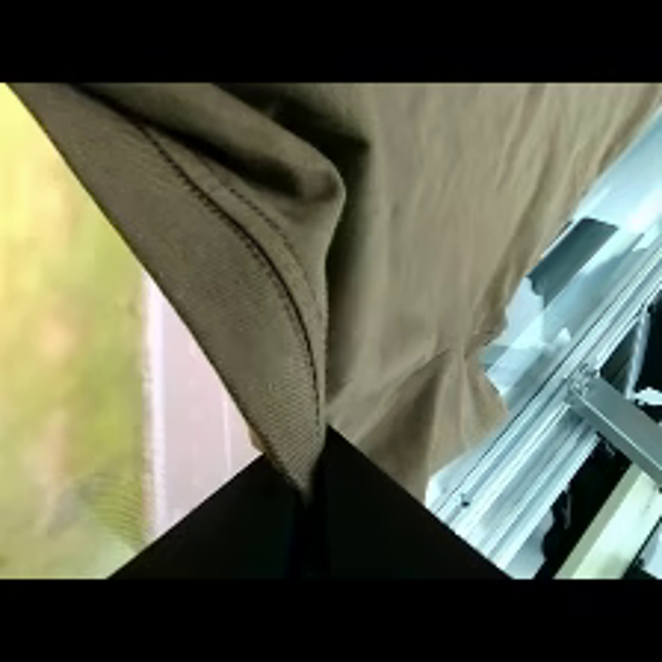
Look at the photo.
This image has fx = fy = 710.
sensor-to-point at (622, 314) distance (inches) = 23.8
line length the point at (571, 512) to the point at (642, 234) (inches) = 12.0
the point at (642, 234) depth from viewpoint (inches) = 23.2
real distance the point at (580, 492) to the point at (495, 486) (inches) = 10.1
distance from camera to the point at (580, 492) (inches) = 28.6
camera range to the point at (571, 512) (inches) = 29.1
